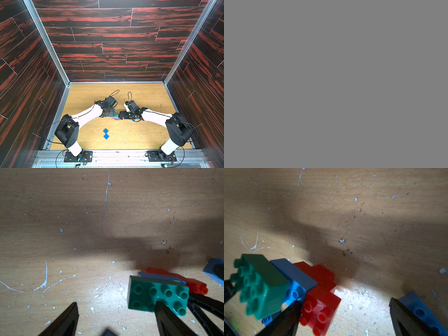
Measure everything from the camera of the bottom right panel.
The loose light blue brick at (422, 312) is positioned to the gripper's right.
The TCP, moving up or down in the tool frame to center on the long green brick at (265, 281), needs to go 3.2 cm up.
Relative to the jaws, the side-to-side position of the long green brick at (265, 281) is 6.5 cm to the left.
